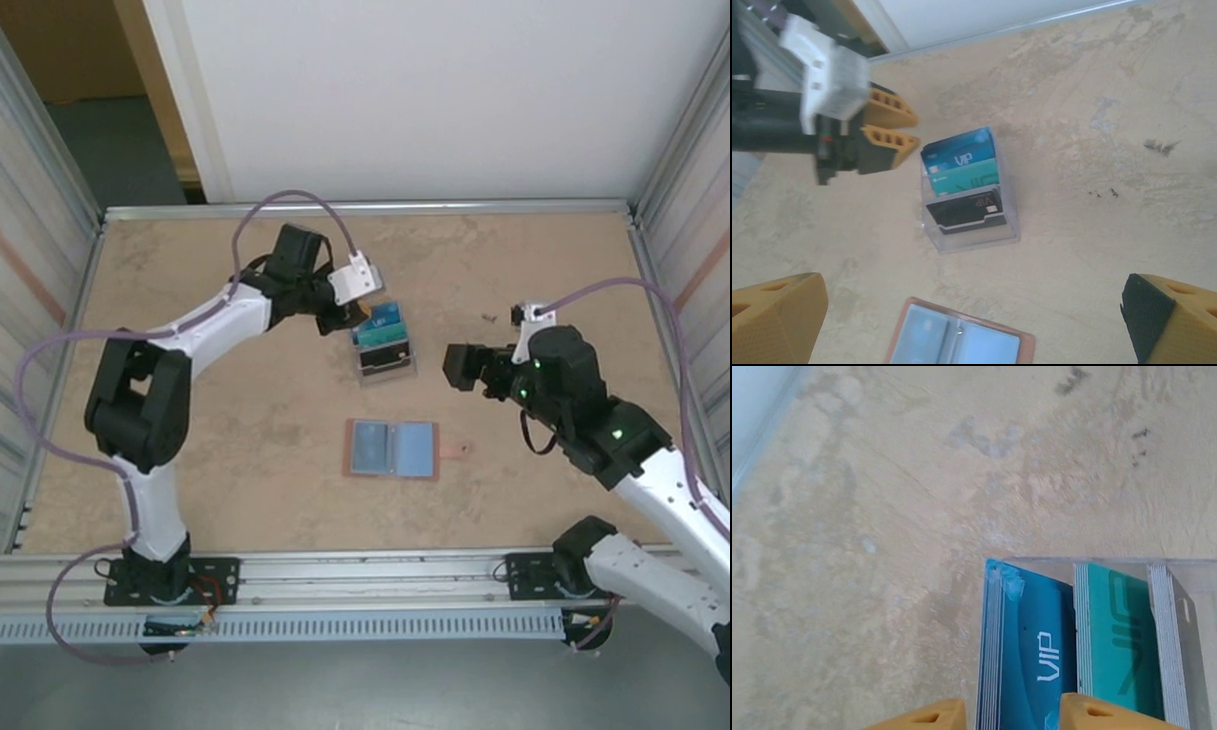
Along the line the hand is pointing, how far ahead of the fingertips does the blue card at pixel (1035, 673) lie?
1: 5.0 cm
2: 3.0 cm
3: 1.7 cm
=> 1
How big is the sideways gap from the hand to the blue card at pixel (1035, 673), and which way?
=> 1.1 cm right
